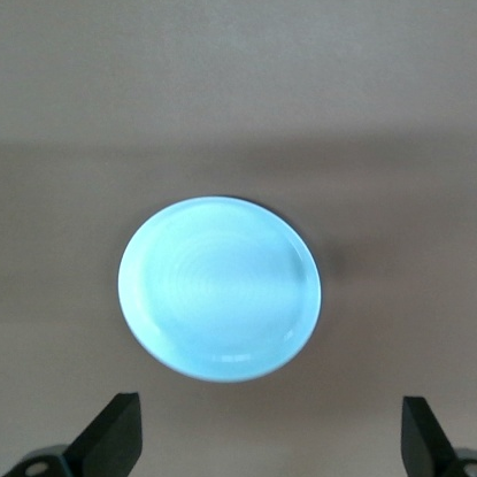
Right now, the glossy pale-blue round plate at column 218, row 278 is 26.4 cm from the gripper tips.
